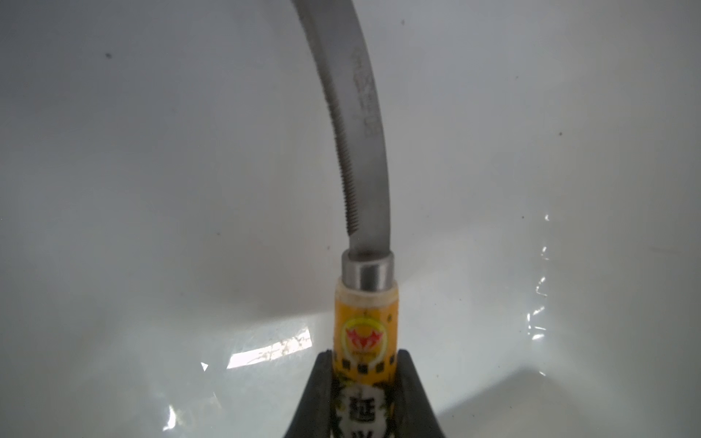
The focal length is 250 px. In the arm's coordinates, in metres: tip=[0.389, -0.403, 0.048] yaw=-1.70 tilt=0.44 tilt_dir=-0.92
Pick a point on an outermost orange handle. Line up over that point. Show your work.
Outermost orange handle: pixel (361, 417)
Spot straight below the gripper: (337, 325)
Error right in the picture: about -0.007 m (measured parallel to the ground, though from here the point appears right of the landing spot)
Error up in the picture: about 0.006 m (measured parallel to the ground, though from here the point appears below the landing spot)
Picture right, in the arm's axes = (cos(yaw), sin(yaw)) = (cos(-1.70), sin(-1.70)) = (-0.129, -0.992)
Picture up, in the arm's axes = (-sin(yaw), cos(yaw)) = (0.992, -0.129)
Move = error right * picture right + error up * picture up = -0.007 * (-0.129, -0.992) + 0.006 * (0.992, -0.129) = (0.007, 0.006) m
New position = tip + move = (0.389, -0.403) + (0.007, 0.006) = (0.396, -0.397) m
Distance to move = sqrt(0.007^2 + 0.006^2) = 0.009 m
Already lined up (within 0.02 m)? 0.009 < 0.02, so yes
